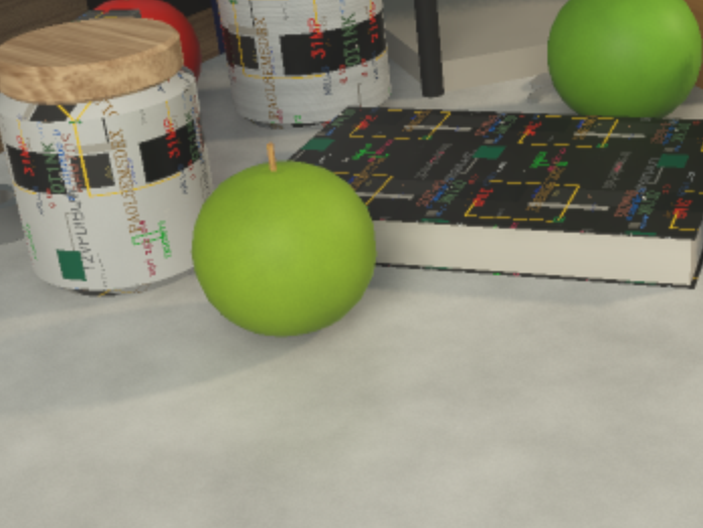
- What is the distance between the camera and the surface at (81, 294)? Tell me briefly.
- It's 0.565 metres away.
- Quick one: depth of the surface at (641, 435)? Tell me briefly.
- 0.422 metres from the camera.
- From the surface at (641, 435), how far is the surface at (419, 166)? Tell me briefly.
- About 0.214 metres, straight-line.
